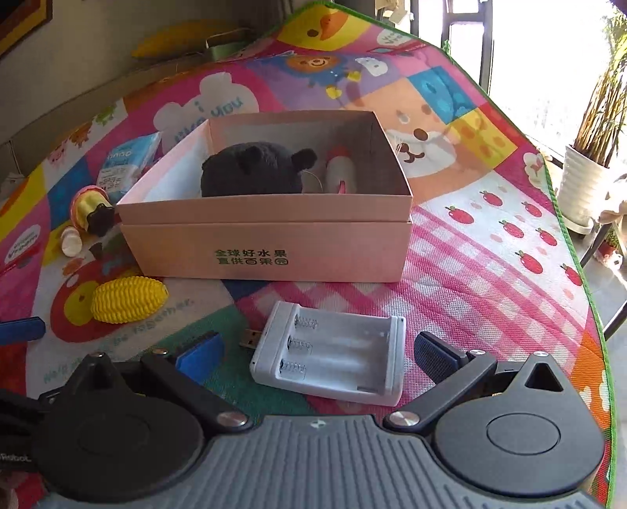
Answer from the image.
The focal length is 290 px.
which nearer the yellow toy corn or the black plush toy - The yellow toy corn
the yellow toy corn at pixel [127, 300] ↔ the white battery charger at pixel [329, 360] distance - 13.7 cm
distance from camera to the pink cardboard box - 17.7 cm
the white battery charger end-to-end length - 7.5 cm
